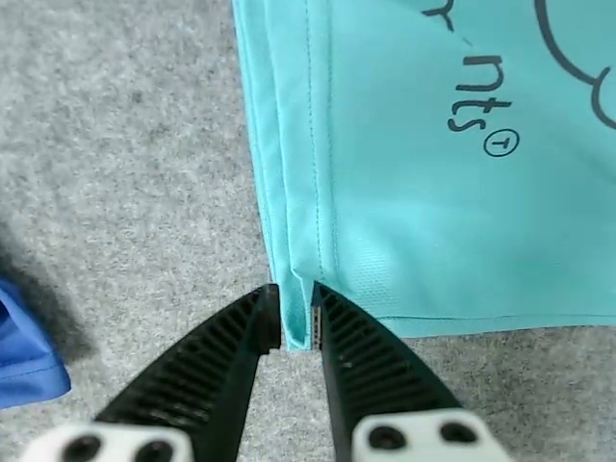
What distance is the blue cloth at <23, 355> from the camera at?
The distance between the camera and the blue cloth at <23, 355> comes out to 0.184 meters.
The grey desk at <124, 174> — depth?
Looking through the camera, the grey desk at <124, 174> is about 0.168 meters away.
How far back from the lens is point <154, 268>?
Relative to the camera, point <154, 268> sits at a depth of 0.182 meters.
